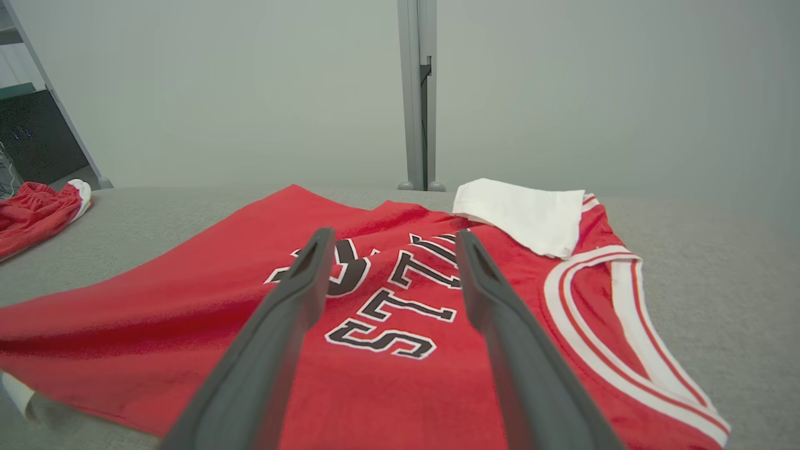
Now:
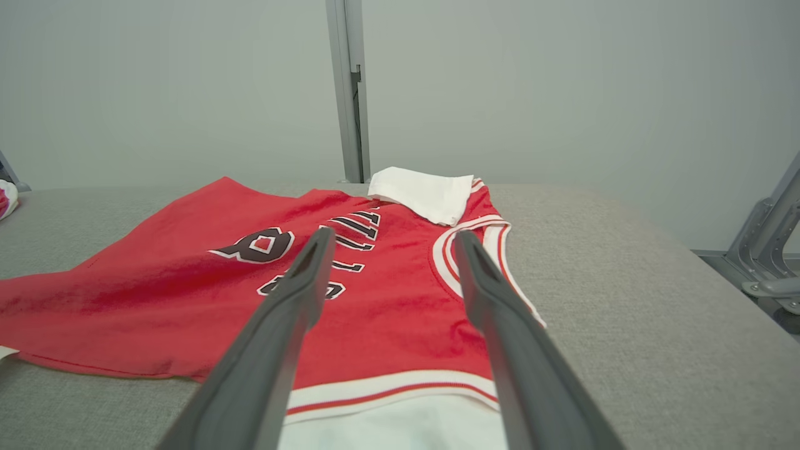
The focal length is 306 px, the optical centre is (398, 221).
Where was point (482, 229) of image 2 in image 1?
[606, 265]
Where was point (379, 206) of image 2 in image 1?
[467, 227]
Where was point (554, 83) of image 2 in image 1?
[666, 74]
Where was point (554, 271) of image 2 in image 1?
[717, 335]
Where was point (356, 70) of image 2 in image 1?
[426, 62]
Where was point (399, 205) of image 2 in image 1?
[492, 227]
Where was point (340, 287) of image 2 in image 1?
[429, 344]
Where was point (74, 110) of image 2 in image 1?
[149, 108]
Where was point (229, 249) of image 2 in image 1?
hidden
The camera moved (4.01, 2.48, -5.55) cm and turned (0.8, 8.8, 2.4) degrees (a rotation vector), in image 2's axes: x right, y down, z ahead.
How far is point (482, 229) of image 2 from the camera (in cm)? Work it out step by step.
In image 1: (606, 265)
Lens distortion: small
With the camera's turn undone = (606, 265) rotated by (-0.8, -8.8, -2.4) degrees = (545, 258)
Shift in x = 545 − 482 = 63 px
Pixels from centre = 545 − 398 = 147 px
Depth = (focal length × move right − pixels from centre × move ahead) / shift = (306 × 4.01 − 147 × (-5.55)) / 63 = (1227.06 − (-815.85)) / 63 = 2042.91 / 63 = 32.4 cm
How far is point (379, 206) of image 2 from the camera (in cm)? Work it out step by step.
In image 1: (467, 227)
Lens distortion: small
With the camera's turn undone = (467, 227) rotated by (-0.8, -8.8, -2.4) degrees = (419, 229)
Shift in x = 419 − 379 = 40 px
Pixels from centre = 419 − 398 = 21 px
Depth = (focal length × move right − pixels from centre × move ahead) / shift = (306 × 4.01 − 21 × (-5.55)) / 40 = (1227.06 − (-116.55)) / 40 = 1343.61 / 40 = 33.6 cm
